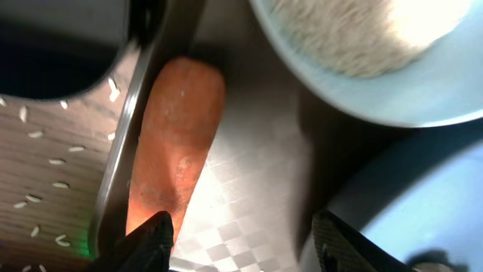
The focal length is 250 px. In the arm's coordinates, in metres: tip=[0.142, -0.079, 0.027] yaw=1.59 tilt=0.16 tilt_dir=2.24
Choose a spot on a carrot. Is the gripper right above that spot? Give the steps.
Carrot: at (179, 143)
Spot straight below the gripper: (233, 175)
Gap right in the picture ≈ -0.022 m
Gap up in the picture ≈ 0.029 m
Picture right, in the arm's axes = (cos(yaw), sin(yaw)) = (cos(1.59), sin(1.59)) = (-0.019, 1.000)
Picture up, in the arm's axes = (-sin(yaw), cos(yaw)) = (-1.000, -0.019)
Move = gap right × picture right + gap up × picture up = -0.022 × (-0.019, 1.000) + 0.029 × (-1.000, -0.019) = (-0.029, -0.023) m
Goal = tip + move = (0.142, -0.079) + (-0.029, -0.023) = (0.113, -0.102) m
Distance to move = √((-0.029)² + (-0.023)²) = 0.037 m
Lined up (within 0.02 m)? 0.037 ≥ 0.02, so no
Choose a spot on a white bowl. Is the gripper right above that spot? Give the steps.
White bowl: at (423, 90)
Spot straight below the gripper: (233, 175)
Gap right in the picture ≈ 0.069 m
Gap up in the picture ≈ 0.050 m
Picture right, in the arm's axes = (cos(yaw), sin(yaw)) = (cos(1.59), sin(1.59)) = (-0.019, 1.000)
Picture up, in the arm's axes = (-sin(yaw), cos(yaw)) = (-1.000, -0.019)
Move = gap right × picture right + gap up × picture up = 0.069 × (-0.019, 1.000) + 0.050 × (-1.000, -0.019) = (-0.051, 0.068) m
Goal = tip + move = (0.142, -0.079) + (-0.051, 0.068) = (0.091, -0.011) m
Distance to move = √((-0.051)² + 0.068²) = 0.085 m
Lined up (within 0.02 m)? 0.085 ≥ 0.02, so no
